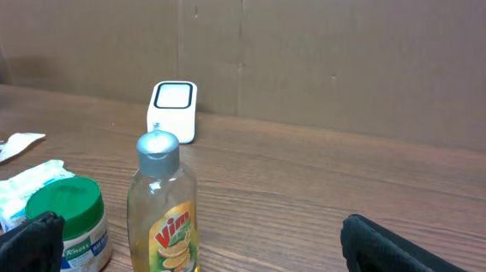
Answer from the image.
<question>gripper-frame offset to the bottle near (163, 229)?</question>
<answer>3.6 centimeters to the left, 8.9 centimeters down, 8.7 centimeters forward</answer>
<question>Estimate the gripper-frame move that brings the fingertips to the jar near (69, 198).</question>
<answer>13.3 centimeters to the left, 10.1 centimeters down, 13.7 centimeters forward</answer>
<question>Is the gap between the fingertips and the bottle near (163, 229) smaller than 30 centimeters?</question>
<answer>yes</answer>
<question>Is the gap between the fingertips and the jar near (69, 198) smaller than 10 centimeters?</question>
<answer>no</answer>
